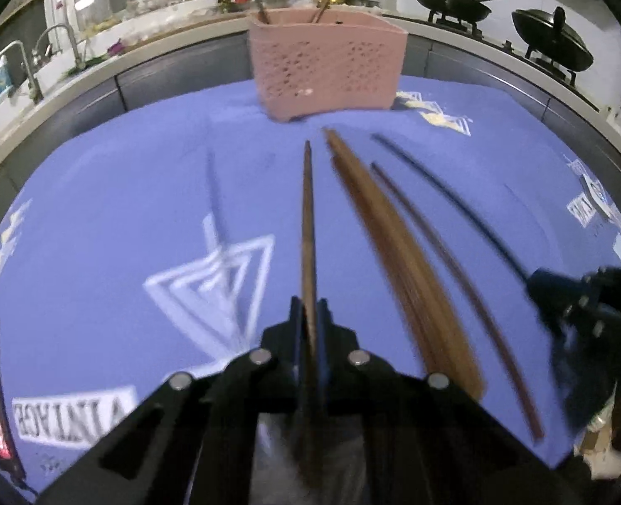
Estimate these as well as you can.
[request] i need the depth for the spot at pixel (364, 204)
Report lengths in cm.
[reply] About 16.8 cm.
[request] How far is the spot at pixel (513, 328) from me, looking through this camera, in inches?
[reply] About 4.7 in.
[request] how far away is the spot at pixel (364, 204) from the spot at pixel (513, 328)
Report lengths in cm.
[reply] About 13.2 cm.
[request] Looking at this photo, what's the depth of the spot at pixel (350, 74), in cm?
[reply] About 21.5 cm.
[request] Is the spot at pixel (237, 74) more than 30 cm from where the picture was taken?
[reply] Yes.
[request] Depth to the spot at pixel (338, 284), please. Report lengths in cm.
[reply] About 13.8 cm.
